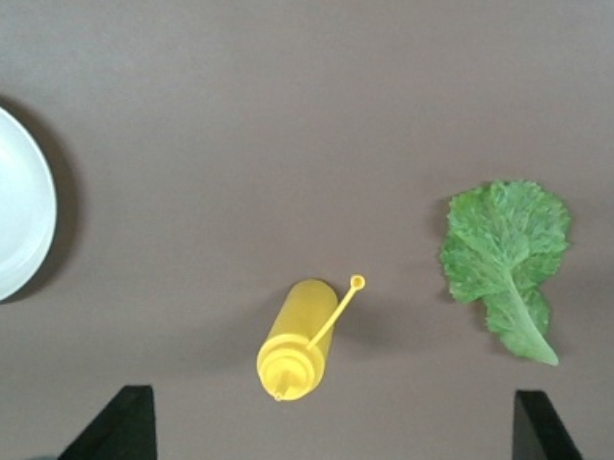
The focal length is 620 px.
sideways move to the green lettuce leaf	Right 12.4 centimetres
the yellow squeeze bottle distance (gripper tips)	26.7 centimetres
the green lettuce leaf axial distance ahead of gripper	37.3 centimetres
